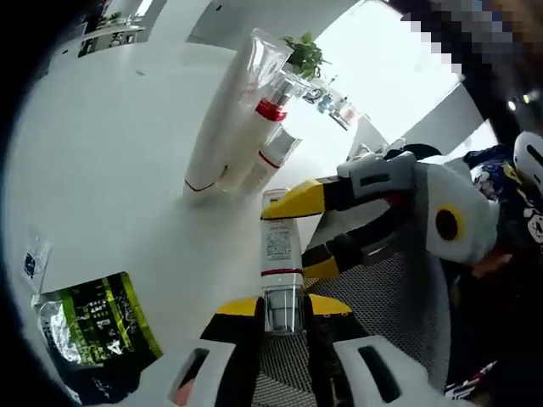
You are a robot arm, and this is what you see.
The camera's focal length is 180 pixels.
- How far does point <202, 205> lie from the point of view of this shot? Round it. Spell it out.
- twenty centimetres
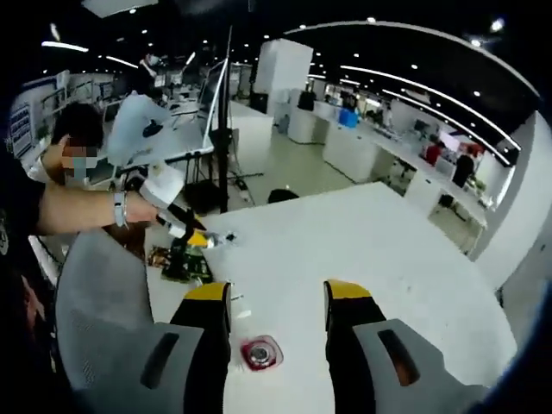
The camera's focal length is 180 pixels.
- How far does point <207, 275> lie from the point of view of this shot? Round it. Spell it out.
- thirty-six centimetres
